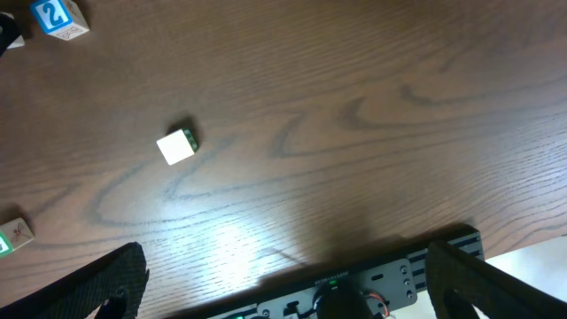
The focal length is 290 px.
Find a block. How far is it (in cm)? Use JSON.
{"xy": [178, 146], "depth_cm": 30.7}
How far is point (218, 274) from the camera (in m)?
0.37
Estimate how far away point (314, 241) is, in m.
0.37
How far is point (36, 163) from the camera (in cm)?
32.8
